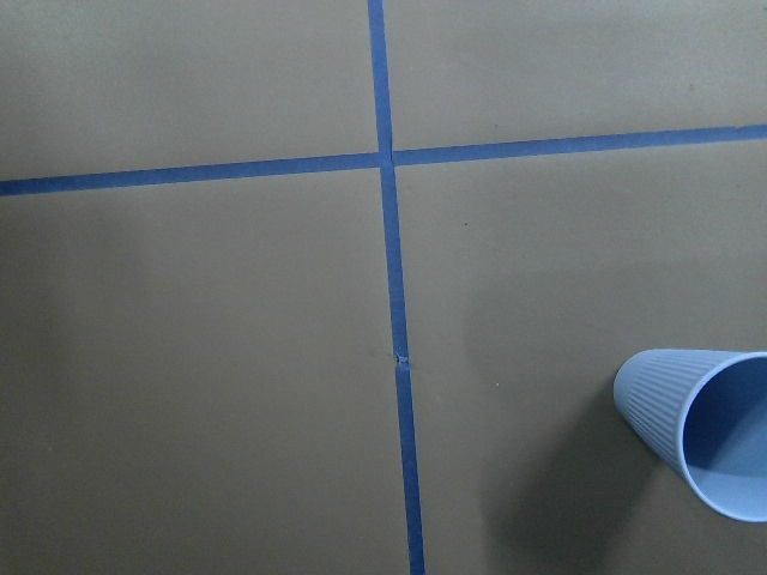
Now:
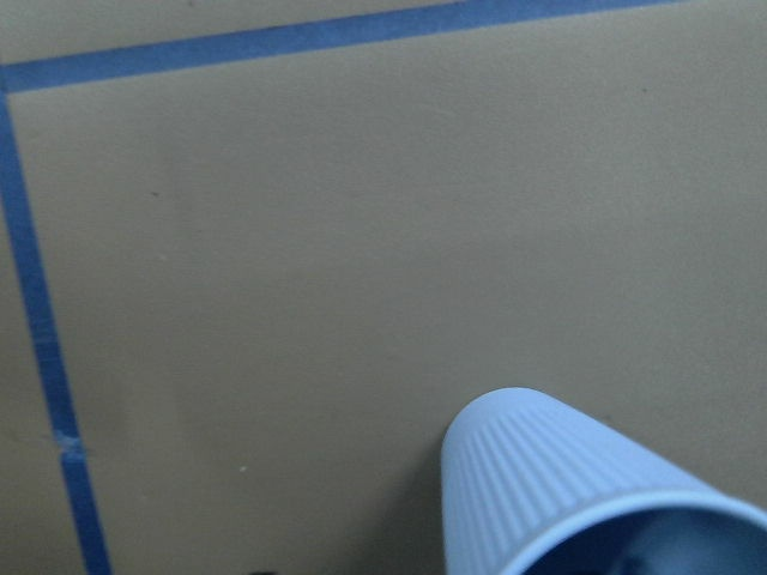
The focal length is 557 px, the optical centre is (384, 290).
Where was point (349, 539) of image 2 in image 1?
[554, 434]
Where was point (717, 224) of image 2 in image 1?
out of view
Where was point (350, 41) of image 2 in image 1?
[578, 150]
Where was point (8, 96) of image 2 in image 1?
[397, 167]
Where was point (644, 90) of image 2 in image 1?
[738, 185]
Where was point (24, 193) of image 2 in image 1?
[397, 219]
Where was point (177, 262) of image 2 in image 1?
[474, 262]
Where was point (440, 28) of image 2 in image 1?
[627, 146]
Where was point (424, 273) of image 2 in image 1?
[610, 278]
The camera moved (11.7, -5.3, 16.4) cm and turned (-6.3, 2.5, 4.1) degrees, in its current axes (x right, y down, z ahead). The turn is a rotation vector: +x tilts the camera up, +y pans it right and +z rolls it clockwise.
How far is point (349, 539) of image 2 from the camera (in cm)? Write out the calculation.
Same point in image 1: (554, 434)
Lens distortion: small
With the camera's turn undone = (554, 434) rotated by (6.3, -2.5, -4.1) degrees = (532, 358)
Shift in x = 532 - 349 = 183 px
Pixels from centre = 532 - 384 = 148 px
Depth = (focal length × move right - pixels from centre × move ahead) / shift = (557 × 11.7 - 148 × 16.4) / 183 = (6516.9 - 2427.2) / 183 = 4089.7 / 183 = 22.3 cm
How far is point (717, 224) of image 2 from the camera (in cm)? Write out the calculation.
Same point in image 1: out of view, so can't triangulate
Depth ≈ 21.6 cm
